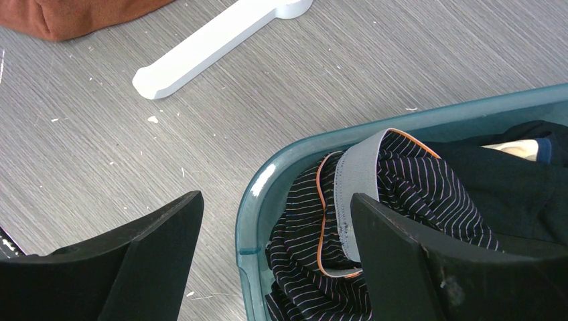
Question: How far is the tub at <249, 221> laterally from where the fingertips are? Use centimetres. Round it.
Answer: 2 centimetres left

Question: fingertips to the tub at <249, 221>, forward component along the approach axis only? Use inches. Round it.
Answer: about 1 inch

